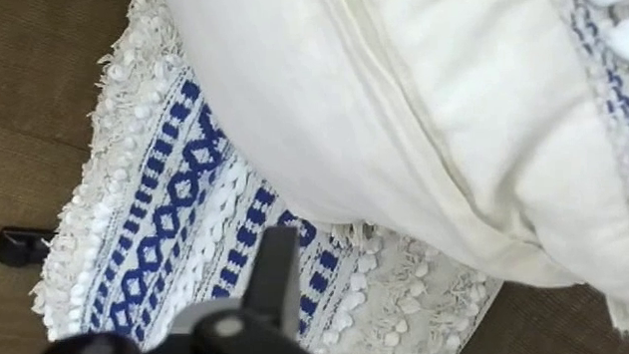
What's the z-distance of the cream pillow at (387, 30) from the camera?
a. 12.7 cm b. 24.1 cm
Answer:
b. 24.1 cm
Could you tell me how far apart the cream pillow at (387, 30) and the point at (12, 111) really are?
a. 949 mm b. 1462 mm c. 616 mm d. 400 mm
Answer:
c. 616 mm
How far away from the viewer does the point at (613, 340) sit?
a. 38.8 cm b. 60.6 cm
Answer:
b. 60.6 cm
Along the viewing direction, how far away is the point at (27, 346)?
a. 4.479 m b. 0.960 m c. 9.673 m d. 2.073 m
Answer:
b. 0.960 m
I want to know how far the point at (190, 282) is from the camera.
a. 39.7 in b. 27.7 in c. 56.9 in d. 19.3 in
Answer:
b. 27.7 in
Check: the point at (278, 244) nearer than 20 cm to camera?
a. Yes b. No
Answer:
a. Yes
